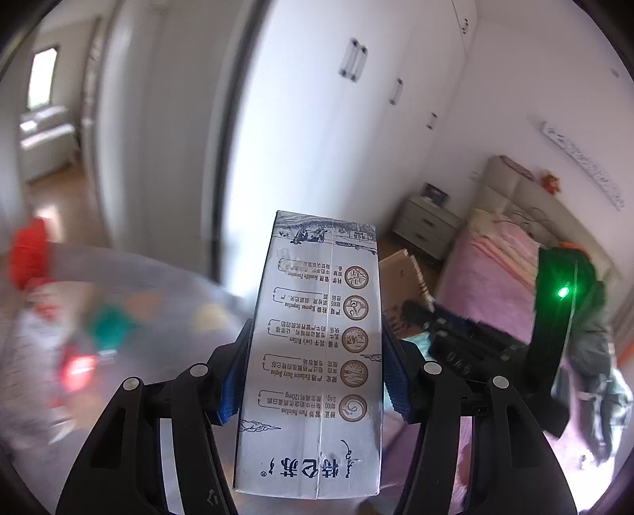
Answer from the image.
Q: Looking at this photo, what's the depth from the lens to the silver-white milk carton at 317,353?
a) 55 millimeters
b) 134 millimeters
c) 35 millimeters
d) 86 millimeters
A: d) 86 millimeters
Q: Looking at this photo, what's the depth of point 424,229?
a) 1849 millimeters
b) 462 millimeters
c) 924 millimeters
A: a) 1849 millimeters
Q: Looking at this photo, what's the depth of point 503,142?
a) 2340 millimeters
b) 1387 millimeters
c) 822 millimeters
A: b) 1387 millimeters
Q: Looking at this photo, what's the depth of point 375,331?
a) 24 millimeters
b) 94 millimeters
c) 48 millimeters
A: b) 94 millimeters
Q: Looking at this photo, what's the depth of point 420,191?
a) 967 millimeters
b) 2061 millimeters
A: b) 2061 millimeters
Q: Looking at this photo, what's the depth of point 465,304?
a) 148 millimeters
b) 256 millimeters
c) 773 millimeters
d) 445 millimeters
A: c) 773 millimeters
